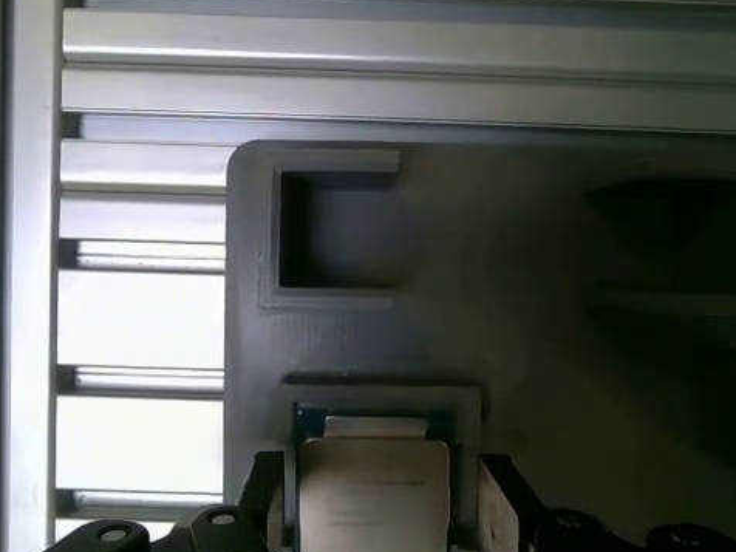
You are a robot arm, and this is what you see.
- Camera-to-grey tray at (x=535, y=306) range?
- approximately 0.187 metres
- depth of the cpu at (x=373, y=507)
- approximately 0.171 metres
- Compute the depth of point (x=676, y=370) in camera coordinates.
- approximately 0.191 metres
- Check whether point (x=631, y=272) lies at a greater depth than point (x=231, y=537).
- yes
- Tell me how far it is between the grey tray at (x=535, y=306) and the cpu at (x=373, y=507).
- approximately 0.076 metres
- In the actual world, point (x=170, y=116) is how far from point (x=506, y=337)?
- approximately 0.124 metres
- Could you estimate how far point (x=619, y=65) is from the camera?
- approximately 0.194 metres
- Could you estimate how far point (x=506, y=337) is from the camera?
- approximately 0.187 metres
